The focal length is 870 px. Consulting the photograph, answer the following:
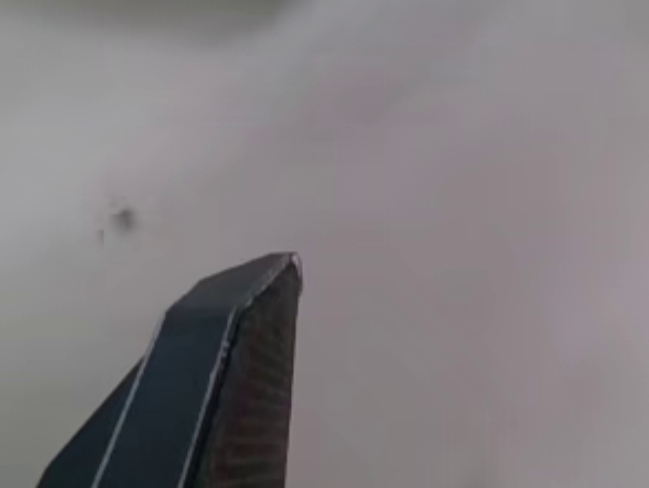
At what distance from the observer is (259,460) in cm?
7.8

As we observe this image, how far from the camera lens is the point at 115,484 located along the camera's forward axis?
6.4 centimetres

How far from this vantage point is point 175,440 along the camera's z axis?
67mm

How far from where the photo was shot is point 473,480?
14.5 centimetres

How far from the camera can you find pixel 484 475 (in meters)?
0.146

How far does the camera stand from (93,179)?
196 millimetres

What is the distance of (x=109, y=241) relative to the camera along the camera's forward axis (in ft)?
0.613
